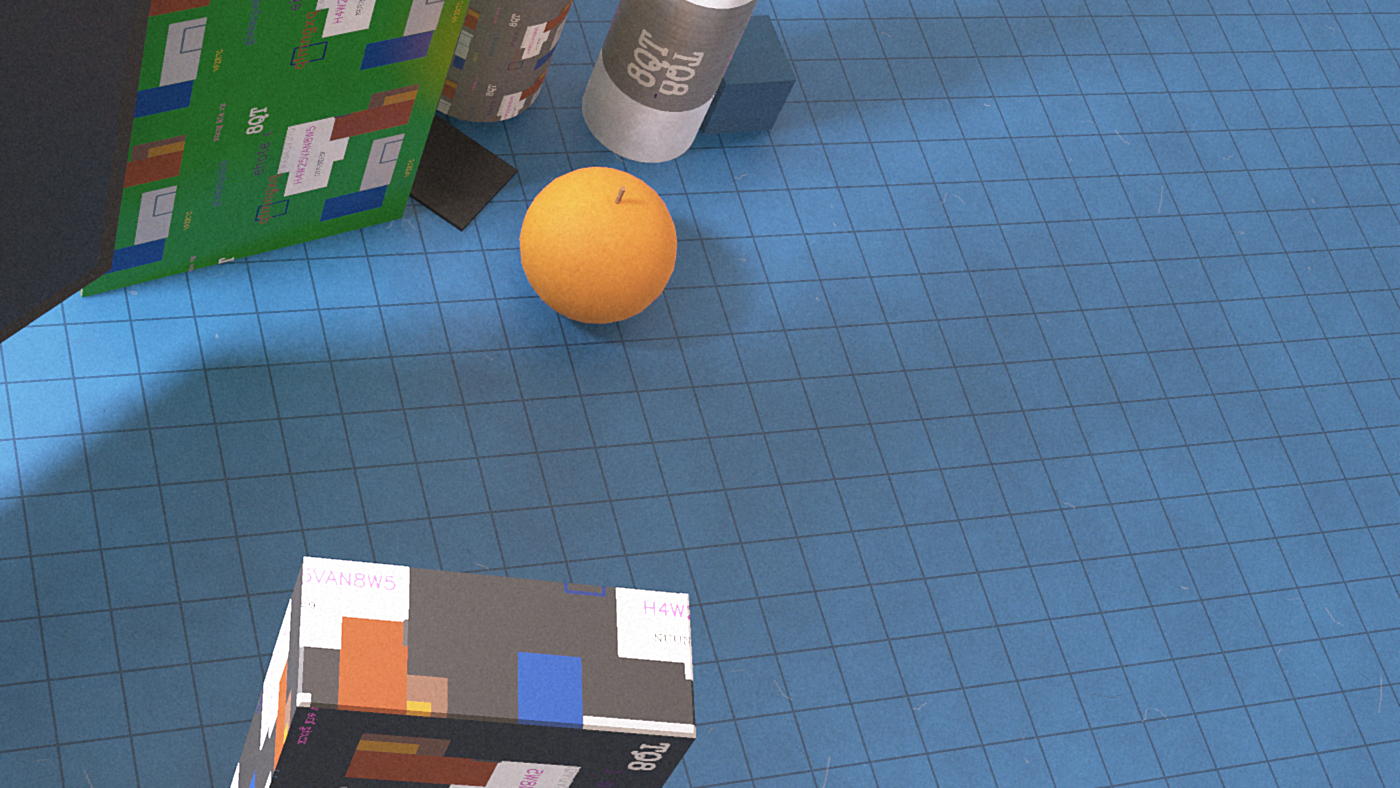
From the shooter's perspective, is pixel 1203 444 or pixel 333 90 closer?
pixel 333 90

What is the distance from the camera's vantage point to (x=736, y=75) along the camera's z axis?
114.2cm

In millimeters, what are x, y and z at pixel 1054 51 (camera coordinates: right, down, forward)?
(197, -190, 1278)

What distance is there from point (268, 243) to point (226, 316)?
41 millimetres

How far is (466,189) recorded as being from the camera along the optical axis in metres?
1.10

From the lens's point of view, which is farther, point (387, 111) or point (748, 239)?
point (748, 239)

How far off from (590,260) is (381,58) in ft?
0.44

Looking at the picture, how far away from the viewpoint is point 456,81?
3.603 ft

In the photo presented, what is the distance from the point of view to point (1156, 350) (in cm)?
117.8

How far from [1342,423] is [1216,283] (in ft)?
0.32

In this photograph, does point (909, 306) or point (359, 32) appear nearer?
point (359, 32)

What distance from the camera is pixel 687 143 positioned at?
115.0 centimetres

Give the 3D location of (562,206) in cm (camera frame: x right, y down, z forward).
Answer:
(-6.2, -8.4, 103.7)

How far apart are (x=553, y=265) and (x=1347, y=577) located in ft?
1.39

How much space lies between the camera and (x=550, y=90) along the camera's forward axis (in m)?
1.15

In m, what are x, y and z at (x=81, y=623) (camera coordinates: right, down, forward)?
(-0.249, 0.092, 0.926)

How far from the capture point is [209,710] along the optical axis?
0.92 m

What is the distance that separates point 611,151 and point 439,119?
87 millimetres

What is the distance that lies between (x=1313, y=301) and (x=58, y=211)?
26.74 inches

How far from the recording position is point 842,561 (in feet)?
3.45

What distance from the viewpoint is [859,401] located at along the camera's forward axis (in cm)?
110.4
